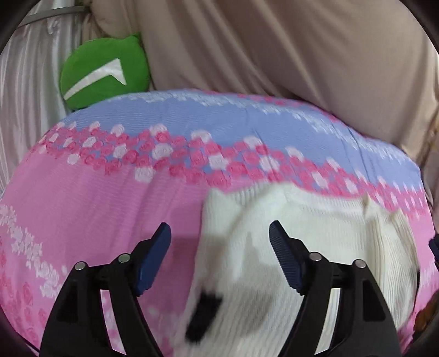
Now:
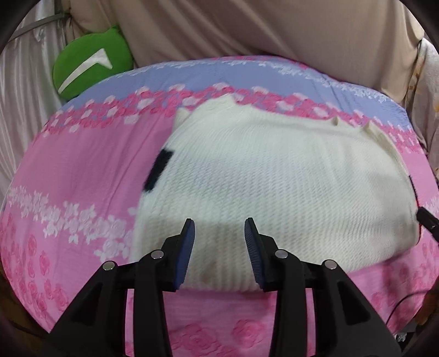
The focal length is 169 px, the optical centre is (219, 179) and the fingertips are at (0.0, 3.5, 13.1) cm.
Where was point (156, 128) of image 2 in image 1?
[177, 202]
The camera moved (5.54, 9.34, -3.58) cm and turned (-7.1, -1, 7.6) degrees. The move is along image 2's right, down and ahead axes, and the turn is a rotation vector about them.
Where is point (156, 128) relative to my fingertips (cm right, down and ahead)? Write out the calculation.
Same point in image 1: (177, 202)
Lens distortion: too large to triangulate
Estimated depth ≈ 25.8 cm
Right of the camera ≈ -10.4 cm
Down from the camera ≈ -8.4 cm
Offset = (right, down, depth) - fingertips = (-10.4, -8.4, 25.8) - (0.0, 3.5, 13.1) = (-10.4, -11.9, 12.7) cm
Between the fingers? no
